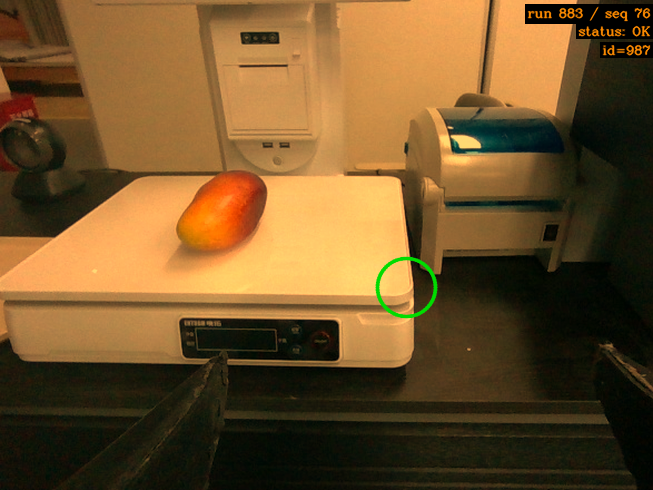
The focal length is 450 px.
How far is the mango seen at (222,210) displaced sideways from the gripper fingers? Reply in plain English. I'd say 138 mm to the left.
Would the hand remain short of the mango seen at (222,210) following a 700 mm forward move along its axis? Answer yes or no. no
